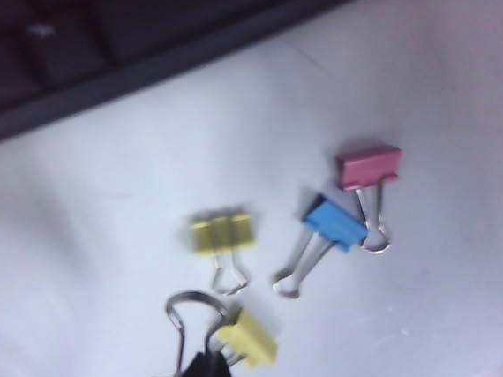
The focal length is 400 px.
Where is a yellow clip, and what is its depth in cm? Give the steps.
Location: (246, 337)
Edges: (230, 323), (271, 363)
Apparent size = √((271 − 230)² + (363 − 323)²) = 57 px
Physical size ≈ 2.6 cm
Depth = focal length × physical size ÷ apparent size = 400 × 2.6 ÷ 57 = 18.2 cm
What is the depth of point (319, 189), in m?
0.18
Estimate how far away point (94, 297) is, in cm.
16.8
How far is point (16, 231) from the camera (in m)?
0.16
